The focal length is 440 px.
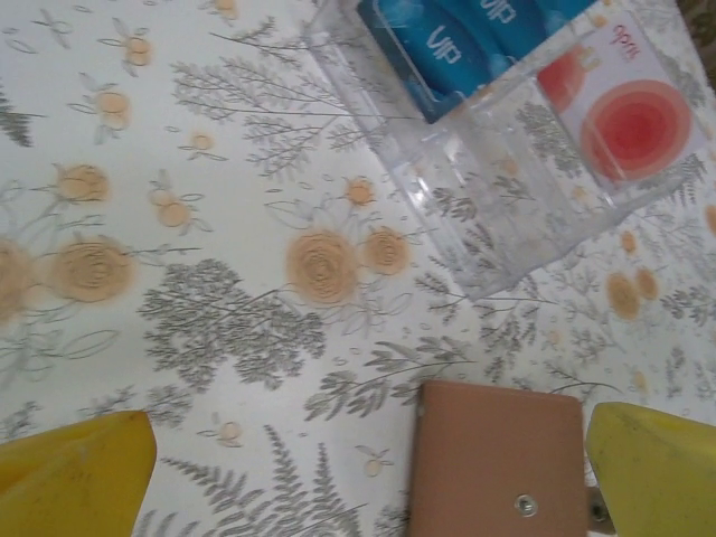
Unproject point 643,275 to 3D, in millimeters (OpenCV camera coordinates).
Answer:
(243, 6, 373)

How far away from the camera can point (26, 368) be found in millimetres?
163

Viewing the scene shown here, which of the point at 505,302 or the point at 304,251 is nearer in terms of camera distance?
the point at 304,251

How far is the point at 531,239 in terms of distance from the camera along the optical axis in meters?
0.315

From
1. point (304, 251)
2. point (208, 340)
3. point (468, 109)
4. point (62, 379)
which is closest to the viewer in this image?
point (62, 379)

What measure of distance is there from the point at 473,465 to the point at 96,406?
16.8cm

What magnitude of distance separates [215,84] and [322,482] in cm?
21.0

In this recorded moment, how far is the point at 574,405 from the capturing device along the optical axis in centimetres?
21.2

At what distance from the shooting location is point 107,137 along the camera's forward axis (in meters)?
0.200

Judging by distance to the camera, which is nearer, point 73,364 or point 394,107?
point 73,364

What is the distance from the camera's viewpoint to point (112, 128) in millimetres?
202

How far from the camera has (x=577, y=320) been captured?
1.040 ft

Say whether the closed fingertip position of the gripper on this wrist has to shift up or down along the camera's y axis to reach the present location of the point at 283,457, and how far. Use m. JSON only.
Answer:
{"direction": "down", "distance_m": 0.051}

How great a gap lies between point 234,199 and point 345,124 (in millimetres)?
89

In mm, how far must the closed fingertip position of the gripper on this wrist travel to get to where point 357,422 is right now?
132

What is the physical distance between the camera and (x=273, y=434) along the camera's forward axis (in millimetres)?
199

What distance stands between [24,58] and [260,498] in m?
0.221

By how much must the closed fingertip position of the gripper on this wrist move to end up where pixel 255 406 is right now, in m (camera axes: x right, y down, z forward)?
(-0.050, 0.028, 0.105)

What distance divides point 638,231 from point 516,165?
151mm

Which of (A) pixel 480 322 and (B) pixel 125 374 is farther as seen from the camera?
(A) pixel 480 322

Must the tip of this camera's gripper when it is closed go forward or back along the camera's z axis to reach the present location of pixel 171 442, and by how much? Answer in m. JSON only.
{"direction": "forward", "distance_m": 0.085}

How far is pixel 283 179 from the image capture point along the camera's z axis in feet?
0.776

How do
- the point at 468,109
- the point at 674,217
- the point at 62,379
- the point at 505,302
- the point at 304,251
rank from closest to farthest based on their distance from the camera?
the point at 62,379, the point at 304,251, the point at 468,109, the point at 505,302, the point at 674,217

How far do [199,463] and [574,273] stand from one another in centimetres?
28.4

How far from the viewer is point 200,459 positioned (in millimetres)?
182

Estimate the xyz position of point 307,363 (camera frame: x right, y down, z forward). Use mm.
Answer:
(-27, 46, 215)

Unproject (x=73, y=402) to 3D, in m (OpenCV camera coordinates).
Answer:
(-0.112, 0.052, 0.168)
